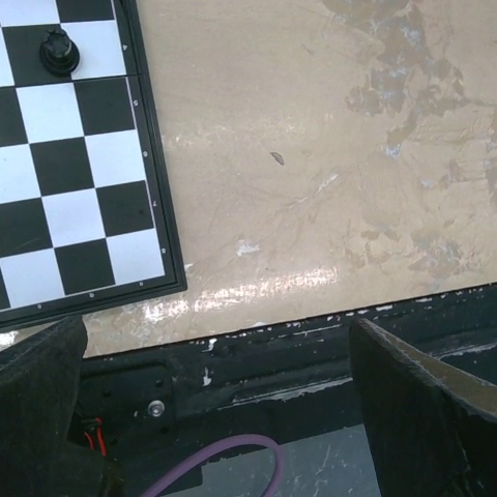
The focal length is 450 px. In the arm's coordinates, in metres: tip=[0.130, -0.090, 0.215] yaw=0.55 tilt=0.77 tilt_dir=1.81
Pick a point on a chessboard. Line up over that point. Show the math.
Chessboard: at (45, 166)
Spot straight below the gripper: (153, 256)
Offset right in the image ≈ -0.072 m
Offset up in the image ≈ 0.063 m
Image right, in the arm's axes = (cos(yaw), sin(yaw)) = (cos(0.55), sin(0.55)) = (0.853, 0.523)
Image up, in the arm's axes = (-sin(yaw), cos(yaw)) = (-0.523, 0.853)
Move = offset right · image right + offset up · image up = -0.072 · (0.853, 0.523) + 0.063 · (-0.523, 0.853) = (-0.094, 0.016) m
Target = tip + move = (0.130, -0.090) + (-0.094, 0.016) = (0.036, -0.074) m
Length of the move = √((-0.094)² + 0.016²) = 0.095 m
Lined up already (within 0.02 m)? 0.095 ≥ 0.02, so no
